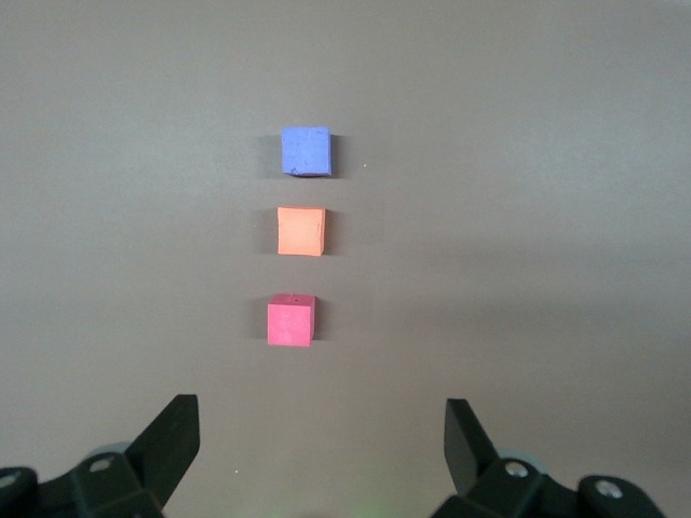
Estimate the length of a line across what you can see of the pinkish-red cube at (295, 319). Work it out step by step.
Physical span ≈ 6.4 cm
Endpoints: (268, 319), (313, 319)
Span in the image = 313 − 268 = 45 px
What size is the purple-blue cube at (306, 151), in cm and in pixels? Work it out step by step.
Physical span ≈ 6.1 cm
Endpoints: (306, 127), (306, 175)
Span in the image = 175 − 127 = 48 px
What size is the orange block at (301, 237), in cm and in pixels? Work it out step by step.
Physical span ≈ 6.3 cm
Endpoints: (301, 207), (301, 254)
Span in the image = 254 − 207 = 47 px
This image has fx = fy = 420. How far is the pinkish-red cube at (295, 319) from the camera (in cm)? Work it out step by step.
Depth = focal length × physical span ÷ span in the image = 420 × 6.4 ÷ 45 = 59.7 cm
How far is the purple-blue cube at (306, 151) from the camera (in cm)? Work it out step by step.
Depth = focal length × physical span ÷ span in the image = 420 × 6.1 ÷ 48 = 53.4 cm
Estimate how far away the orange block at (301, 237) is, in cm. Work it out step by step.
Depth = focal length × physical span ÷ span in the image = 420 × 6.3 ÷ 47 = 56.3 cm
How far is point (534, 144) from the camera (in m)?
0.595
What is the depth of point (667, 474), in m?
0.671
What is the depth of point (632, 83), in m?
0.579
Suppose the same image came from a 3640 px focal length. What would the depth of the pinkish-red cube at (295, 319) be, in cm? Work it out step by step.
Depth = focal length × physical span ÷ span in the image = 3640 × 6.4 ÷ 45 = 517.7 cm
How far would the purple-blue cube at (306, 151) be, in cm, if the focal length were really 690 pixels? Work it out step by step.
Depth = focal length × physical span ÷ span in the image = 690 × 6.1 ÷ 48 = 87.7 cm
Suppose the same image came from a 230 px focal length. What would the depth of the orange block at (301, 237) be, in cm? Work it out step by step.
Depth = focal length × physical span ÷ span in the image = 230 × 6.3 ÷ 47 = 30.8 cm
